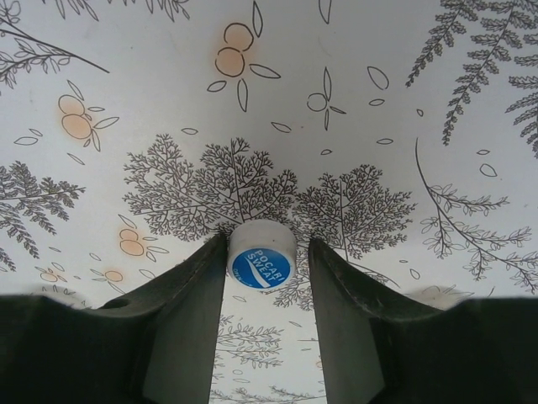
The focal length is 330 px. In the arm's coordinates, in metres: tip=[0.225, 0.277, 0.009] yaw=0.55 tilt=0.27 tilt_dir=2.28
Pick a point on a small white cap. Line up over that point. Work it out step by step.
Small white cap: at (261, 257)
Spot straight below the gripper: (266, 243)
Gap right in the picture ≈ -0.001 m
Gap up in the picture ≈ 0.006 m, ignoring height (the point only appears below the landing spot because of the viewpoint)
Picture right, in the arm's axes = (cos(yaw), sin(yaw)) = (cos(0.55), sin(0.55)) = (0.853, 0.523)
Picture up, in the arm's axes = (-sin(yaw), cos(yaw)) = (-0.523, 0.853)
Move = gap right × picture right + gap up × picture up = -0.001 × (0.853, 0.523) + 0.006 × (-0.523, 0.853) = (-0.004, 0.005) m
New position = tip + move = (0.225, 0.277) + (-0.004, 0.005) = (0.221, 0.282) m
Length of the move = √((-0.004)² + 0.005²) = 0.006 m
Lined up before the move (within 0.02 m)? 0.006 < 0.02, so yes
